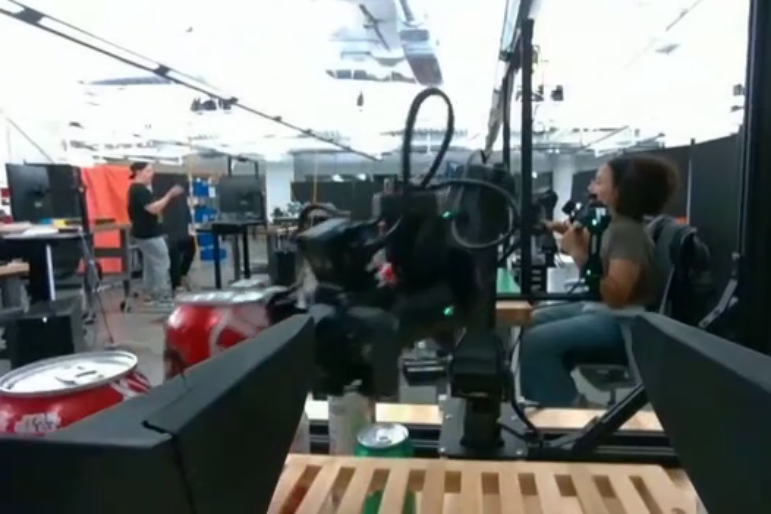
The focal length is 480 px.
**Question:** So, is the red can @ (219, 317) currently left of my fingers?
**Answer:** yes

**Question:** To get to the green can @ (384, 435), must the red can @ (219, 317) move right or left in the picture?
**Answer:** right

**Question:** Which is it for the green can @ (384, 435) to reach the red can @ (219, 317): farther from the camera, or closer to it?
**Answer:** closer

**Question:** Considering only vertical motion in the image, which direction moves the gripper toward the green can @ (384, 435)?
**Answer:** down

